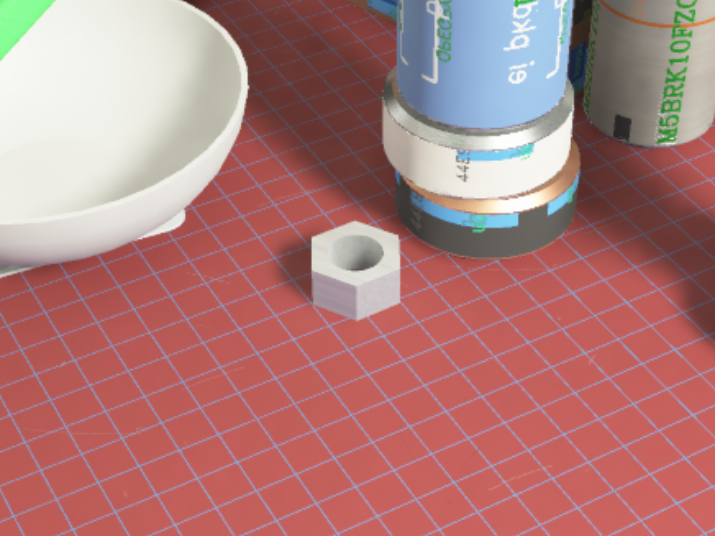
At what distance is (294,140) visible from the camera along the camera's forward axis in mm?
792

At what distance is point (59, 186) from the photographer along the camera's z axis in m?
0.757

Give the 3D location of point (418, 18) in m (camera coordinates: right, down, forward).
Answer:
(0.025, -0.102, 0.651)

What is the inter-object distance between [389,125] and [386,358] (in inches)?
4.11

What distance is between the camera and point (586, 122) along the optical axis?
0.801 m

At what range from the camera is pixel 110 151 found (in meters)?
0.777

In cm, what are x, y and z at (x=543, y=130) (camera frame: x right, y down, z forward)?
(8.0, -5.9, 68.1)

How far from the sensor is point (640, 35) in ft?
2.427

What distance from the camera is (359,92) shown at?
0.823 meters

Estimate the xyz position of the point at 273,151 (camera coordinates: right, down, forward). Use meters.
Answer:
(-0.042, -0.057, 0.785)

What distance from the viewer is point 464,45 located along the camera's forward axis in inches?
25.40

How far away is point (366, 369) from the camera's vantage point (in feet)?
2.193

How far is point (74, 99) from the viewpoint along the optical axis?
2.617 feet
